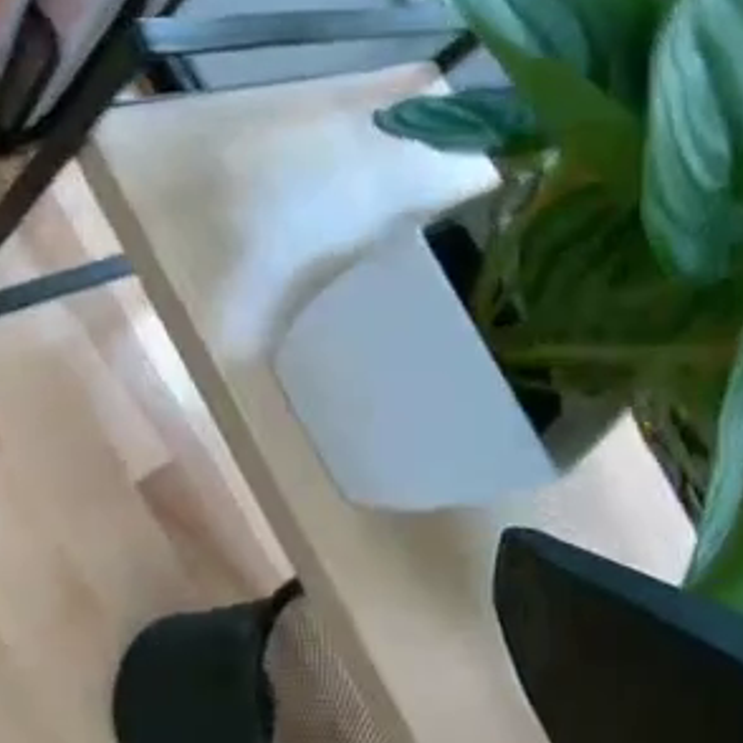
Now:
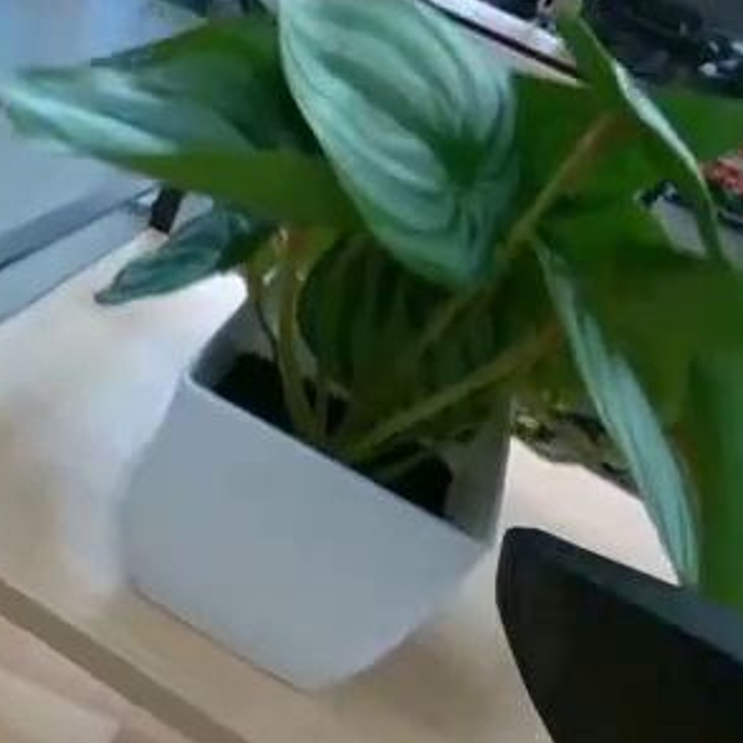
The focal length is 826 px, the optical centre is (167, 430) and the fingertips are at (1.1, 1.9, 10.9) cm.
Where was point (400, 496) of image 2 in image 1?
[521, 406]
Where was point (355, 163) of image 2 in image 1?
[664, 137]
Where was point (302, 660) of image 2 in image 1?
[362, 478]
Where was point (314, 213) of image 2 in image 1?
[600, 158]
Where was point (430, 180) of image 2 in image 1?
[712, 182]
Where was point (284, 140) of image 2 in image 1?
[618, 85]
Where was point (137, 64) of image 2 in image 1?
out of view
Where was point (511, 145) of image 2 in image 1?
out of view
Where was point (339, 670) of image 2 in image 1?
[383, 501]
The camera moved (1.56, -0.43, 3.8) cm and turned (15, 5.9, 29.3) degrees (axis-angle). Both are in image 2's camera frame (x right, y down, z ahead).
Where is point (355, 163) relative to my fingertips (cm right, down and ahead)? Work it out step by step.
Same point in image 1: (664, 137)
Lens distortion: too large to triangulate
Depth by eye ≈ 12.9 cm
Right of the camera = (x − centre x) × depth / focal length = (355 − 167) × 12.9 / 826 = 2.9 cm
Down from the camera = (y − centre y) × depth / focal length = (163 − 430) × 12.9 / 826 = -4.2 cm
Offset = (right, down, depth) − fingertips = (2.9, -4.2, 12.9) − (1.1, 1.9, 10.9) = (1.8, -6.1, 2.0) cm
Between the fingers? no
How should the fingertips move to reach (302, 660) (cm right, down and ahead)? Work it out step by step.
Same point in image 1: (362, 478)
Lens distortion: small
Without the rotation = (362, 478) rotated by (-15, -5.9, -29.3) degrees = (336, 606)
Parallax in y = 606 − 660 = -54 px
Pixels from centre = 606 − 430 = 176 px
Depth = (focal length × move down − pixels from centre × move ahead) / parallax = (826 × (-0.43) − 176 × 3.8) / (-54) = (-355.18 − 668.8) / (-54) = -1023.98 / (-54) = 19.0 cm
Right of the camera = (x − centre x) × depth / focal length = (302 − 167) × 19.0 / 826 = 3.1 cm
Down from the camera = (y − centre y) × depth / focal length = (660 − 430) × 19.0 / 826 = 5.3 cm
Offset = (right, down, depth) − fingertips = (3.1, 5.3, 19.0) − (1.1, 1.9, 10.9) = (2.0, 3.4, 8.1) cm
Between the fingers? no
